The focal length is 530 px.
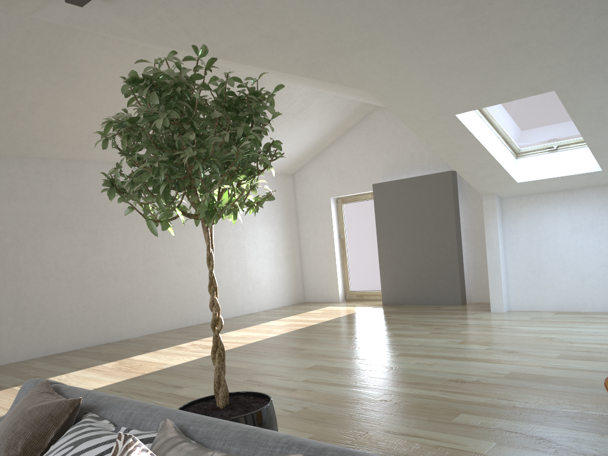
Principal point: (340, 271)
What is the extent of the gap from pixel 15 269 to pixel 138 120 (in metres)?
6.42

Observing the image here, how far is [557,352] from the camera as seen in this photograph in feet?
16.3

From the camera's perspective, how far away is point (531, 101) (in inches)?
234

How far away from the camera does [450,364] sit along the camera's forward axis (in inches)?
191

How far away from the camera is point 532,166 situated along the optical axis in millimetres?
6953

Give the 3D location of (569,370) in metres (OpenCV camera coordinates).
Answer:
(1.88, 0.81, 4.32)

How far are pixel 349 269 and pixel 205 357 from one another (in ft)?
16.7

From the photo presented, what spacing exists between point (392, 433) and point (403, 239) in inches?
251

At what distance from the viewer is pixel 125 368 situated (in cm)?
602

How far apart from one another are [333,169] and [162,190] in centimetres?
889

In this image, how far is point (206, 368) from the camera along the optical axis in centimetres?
564

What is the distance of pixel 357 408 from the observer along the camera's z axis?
3.83 m

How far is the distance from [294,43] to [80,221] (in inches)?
184

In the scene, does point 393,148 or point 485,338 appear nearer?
point 485,338

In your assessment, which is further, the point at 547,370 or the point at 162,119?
the point at 547,370

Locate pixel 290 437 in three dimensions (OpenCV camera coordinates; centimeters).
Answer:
(-14, 46, 144)

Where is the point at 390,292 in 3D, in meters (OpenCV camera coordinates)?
(0.93, 0.38, 9.68)

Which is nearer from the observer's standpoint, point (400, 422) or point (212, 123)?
point (212, 123)

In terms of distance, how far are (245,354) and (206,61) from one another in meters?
3.67

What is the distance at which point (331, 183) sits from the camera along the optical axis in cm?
1072

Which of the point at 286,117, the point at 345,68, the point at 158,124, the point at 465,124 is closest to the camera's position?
the point at 158,124

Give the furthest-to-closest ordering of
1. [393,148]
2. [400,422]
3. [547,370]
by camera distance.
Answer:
1. [393,148]
2. [547,370]
3. [400,422]

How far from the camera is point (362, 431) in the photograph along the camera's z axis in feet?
11.0
